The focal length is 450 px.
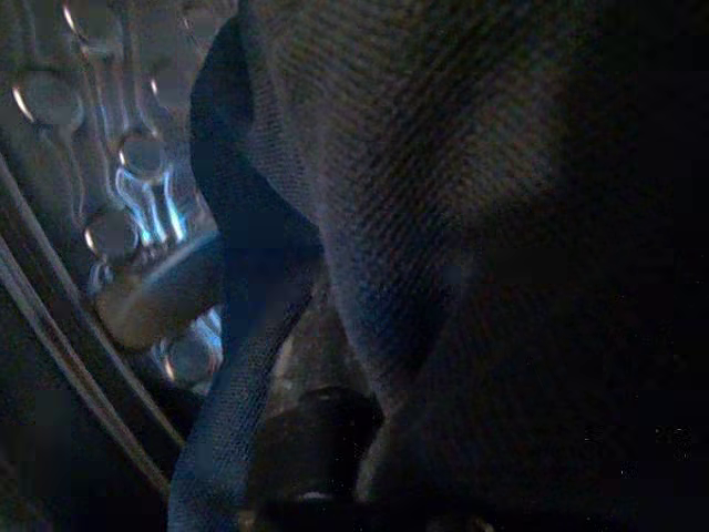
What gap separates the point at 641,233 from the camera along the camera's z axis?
0.06m

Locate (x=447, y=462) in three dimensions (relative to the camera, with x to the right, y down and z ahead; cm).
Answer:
(1.3, 2.9, 6.4)

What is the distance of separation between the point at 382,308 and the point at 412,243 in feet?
0.03

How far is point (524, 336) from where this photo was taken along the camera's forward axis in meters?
0.07

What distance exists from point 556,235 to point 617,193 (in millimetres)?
10

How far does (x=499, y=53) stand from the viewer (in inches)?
2.60

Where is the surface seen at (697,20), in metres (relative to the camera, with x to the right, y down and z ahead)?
(0.042, -0.030, 0.055)

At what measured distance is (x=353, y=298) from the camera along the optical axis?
0.06m

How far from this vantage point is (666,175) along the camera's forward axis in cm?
6.1

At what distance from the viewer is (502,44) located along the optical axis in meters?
0.07

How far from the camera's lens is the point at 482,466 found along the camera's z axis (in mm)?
63

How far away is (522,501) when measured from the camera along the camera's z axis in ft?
0.21

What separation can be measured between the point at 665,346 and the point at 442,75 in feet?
0.17

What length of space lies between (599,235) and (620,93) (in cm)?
2.0
